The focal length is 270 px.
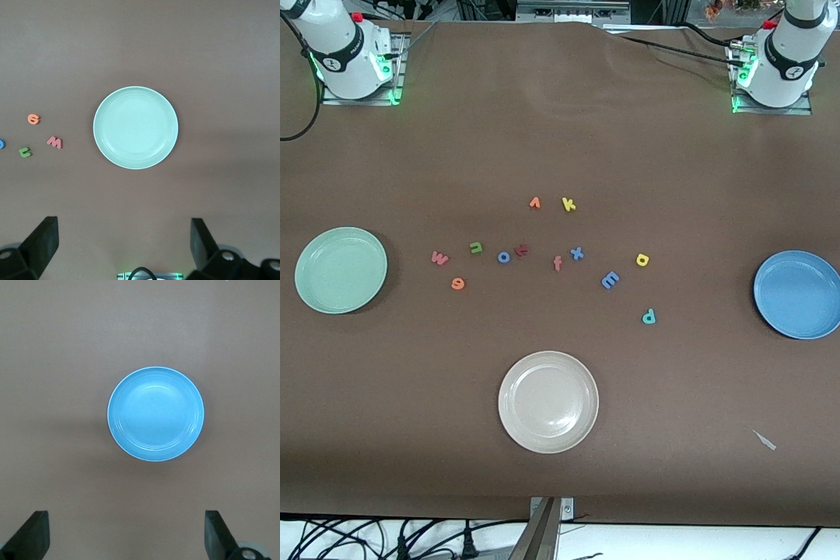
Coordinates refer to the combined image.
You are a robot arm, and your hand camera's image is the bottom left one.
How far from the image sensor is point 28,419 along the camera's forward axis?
1.859ft

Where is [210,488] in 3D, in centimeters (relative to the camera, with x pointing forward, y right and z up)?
(59.5, 15.8, -15.5)

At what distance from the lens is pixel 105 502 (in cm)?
60.1

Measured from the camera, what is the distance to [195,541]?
2.032 feet

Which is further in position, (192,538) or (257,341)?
(192,538)

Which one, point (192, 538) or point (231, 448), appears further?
point (192, 538)

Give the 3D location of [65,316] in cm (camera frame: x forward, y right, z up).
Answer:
(52.9, -15.0, 20.8)

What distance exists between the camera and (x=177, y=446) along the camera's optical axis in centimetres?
56.1

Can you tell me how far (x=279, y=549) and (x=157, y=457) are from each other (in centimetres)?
37.9

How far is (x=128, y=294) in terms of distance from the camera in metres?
0.522

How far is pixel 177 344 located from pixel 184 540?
44.5cm

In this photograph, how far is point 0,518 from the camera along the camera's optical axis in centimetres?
60.9

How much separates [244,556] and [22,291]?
58.8 cm

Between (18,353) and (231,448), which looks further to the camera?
(231,448)

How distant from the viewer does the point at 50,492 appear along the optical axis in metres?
0.596

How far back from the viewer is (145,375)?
540mm

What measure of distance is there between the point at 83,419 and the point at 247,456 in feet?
1.208
